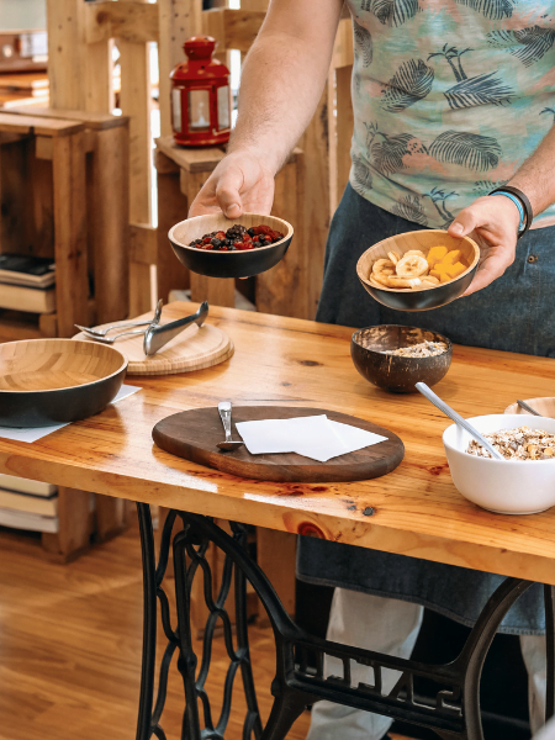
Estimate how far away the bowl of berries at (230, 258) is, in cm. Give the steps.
Endpoints: (167, 234), (293, 234)
True span ≈ 18.4 cm
Span in pixels = 293 - 167 = 126 px
Focal length ≈ 1270 px
Distance = focal length × true span / span in pixels = 1270 × 18.4 / 126 = 185.5 cm
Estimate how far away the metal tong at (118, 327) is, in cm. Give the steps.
Endpoints: (74, 327), (161, 304)
True span ≈ 14.0 cm
Span in pixels = √((161 - 74)² + (327 - 304)²) = 90 px
Distance = focal length × true span / span in pixels = 1270 × 14.0 / 90 = 197.6 cm
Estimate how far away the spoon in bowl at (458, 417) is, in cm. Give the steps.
Endpoints: (416, 382), (503, 460)
True span ≈ 13.8 cm
Span in pixels = √((503 - 416)² + (460 - 382)²) = 117 px
Distance = focal length × true span / span in pixels = 1270 × 13.8 / 117 = 149.8 cm
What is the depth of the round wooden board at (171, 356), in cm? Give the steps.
Endpoints: (125, 358), (232, 342)
True span ≈ 16.4 cm
Span in pixels = √((232 - 125)² + (358 - 342)²) = 108 px
Distance = focal length × true span / span in pixels = 1270 × 16.4 / 108 = 192.9 cm
